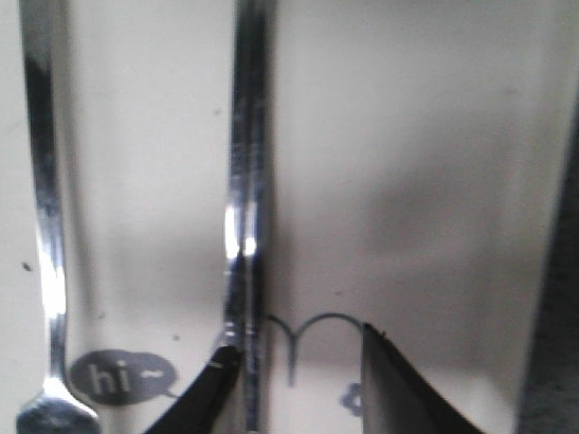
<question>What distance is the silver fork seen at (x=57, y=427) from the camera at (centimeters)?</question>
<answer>The range from the camera to the silver fork seen at (x=57, y=427) is 14.6 centimeters.</answer>
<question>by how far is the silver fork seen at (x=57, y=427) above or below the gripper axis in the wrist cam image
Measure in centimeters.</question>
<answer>The gripper's vertical error to the silver fork seen at (x=57, y=427), expressed in its own frame, is 2.9 centimeters down.</answer>
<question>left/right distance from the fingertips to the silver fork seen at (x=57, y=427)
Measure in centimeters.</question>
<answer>Lining my fingers up with the silver fork seen at (x=57, y=427) takes a sideways move of 7.0 centimeters left.</answer>
